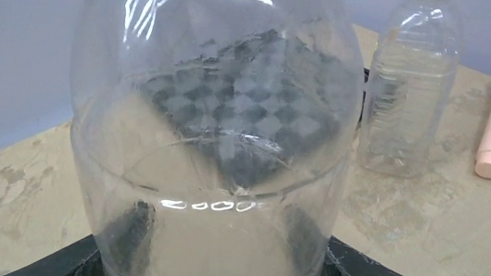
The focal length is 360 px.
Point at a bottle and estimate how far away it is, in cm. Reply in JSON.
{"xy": [414, 64], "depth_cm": 34.4}
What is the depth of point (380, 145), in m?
0.430
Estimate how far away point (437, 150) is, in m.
0.474
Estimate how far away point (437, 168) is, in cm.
45.2
